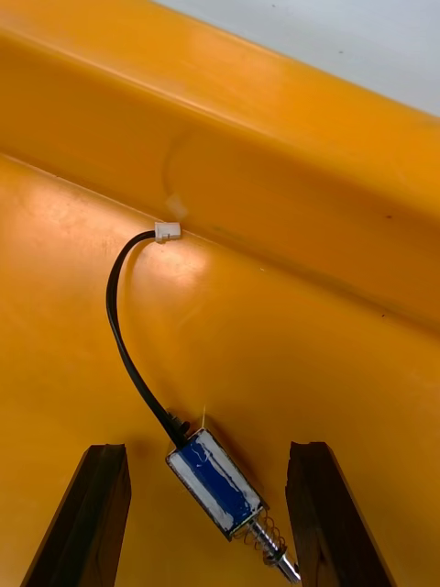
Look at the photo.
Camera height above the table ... 12.1 centimetres.
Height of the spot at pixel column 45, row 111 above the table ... 4.6 centimetres.
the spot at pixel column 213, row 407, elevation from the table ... 0.0 centimetres.
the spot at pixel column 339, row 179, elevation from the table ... 6.5 centimetres.
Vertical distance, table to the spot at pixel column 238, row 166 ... 5.6 centimetres.
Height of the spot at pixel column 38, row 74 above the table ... 5.9 centimetres.
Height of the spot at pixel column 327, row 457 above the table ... 2.4 centimetres.
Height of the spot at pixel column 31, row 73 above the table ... 5.9 centimetres.
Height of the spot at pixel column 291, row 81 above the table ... 6.7 centimetres.
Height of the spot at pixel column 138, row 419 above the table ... 0.0 centimetres.
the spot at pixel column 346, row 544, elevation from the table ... 4.7 centimetres.
